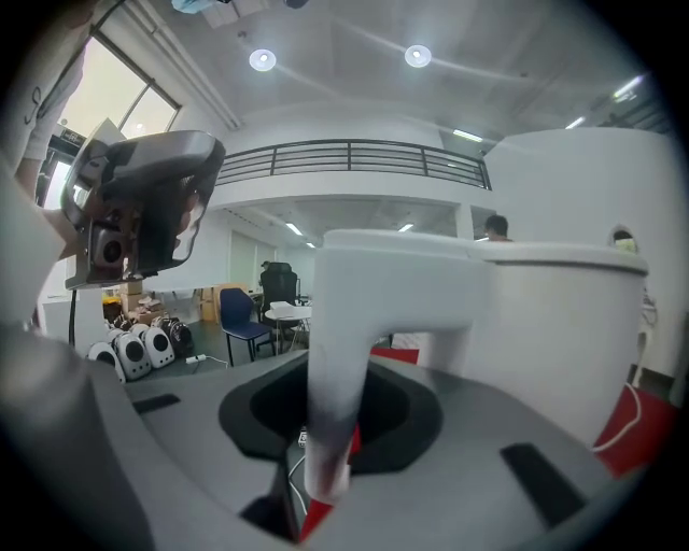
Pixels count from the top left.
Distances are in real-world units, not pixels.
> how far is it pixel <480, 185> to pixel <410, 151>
About 70.2 inches apart.
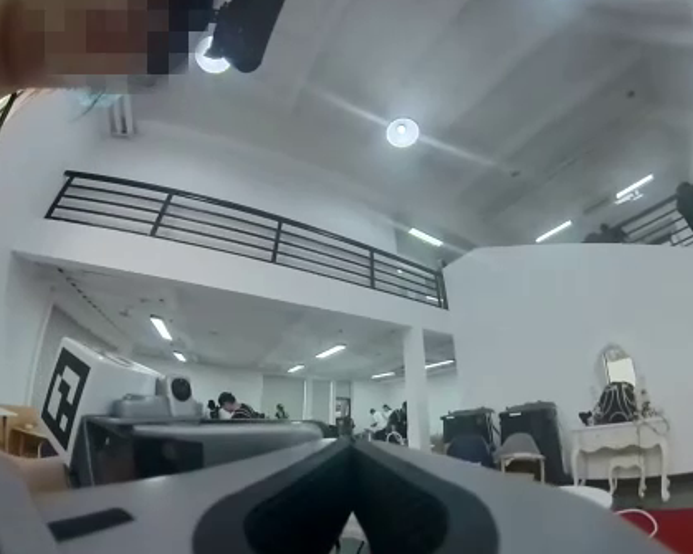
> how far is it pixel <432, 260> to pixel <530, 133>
About 150.5 inches apart.
